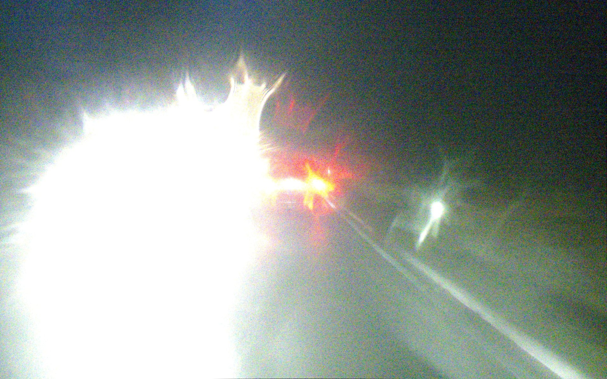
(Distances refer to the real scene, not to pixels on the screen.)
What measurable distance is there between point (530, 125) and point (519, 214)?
27.1ft

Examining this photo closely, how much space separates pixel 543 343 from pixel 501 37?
92.8ft

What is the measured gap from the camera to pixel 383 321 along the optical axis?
10.5 metres

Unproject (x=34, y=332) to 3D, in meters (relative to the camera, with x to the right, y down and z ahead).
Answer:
(-2.35, 1.29, 9.55)

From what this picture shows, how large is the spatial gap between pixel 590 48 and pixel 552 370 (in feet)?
62.9

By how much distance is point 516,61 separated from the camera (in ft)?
116

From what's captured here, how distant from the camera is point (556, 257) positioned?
16.1m

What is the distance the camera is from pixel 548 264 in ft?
51.4

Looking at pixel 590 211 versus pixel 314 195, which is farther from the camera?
pixel 314 195

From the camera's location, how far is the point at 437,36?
1571 inches

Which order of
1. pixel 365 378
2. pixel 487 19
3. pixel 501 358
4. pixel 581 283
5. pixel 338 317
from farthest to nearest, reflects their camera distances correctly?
pixel 487 19 > pixel 581 283 > pixel 338 317 > pixel 501 358 > pixel 365 378

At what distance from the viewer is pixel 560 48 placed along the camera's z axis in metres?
31.6

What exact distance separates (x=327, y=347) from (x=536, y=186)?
22576 mm

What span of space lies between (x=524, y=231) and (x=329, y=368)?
13.2 meters

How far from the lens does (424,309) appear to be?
35.7 ft

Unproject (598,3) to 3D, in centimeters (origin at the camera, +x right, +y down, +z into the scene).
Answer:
(683, -416, 2488)

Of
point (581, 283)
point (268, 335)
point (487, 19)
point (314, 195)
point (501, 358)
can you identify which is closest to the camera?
point (501, 358)

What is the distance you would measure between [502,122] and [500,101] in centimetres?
97

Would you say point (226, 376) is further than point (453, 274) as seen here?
No

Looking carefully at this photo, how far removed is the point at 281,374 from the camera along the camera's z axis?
25.5 feet

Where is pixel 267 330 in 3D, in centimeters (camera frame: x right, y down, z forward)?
(-30, 129, 972)

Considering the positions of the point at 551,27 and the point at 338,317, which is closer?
the point at 338,317

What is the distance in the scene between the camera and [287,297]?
40.6 ft
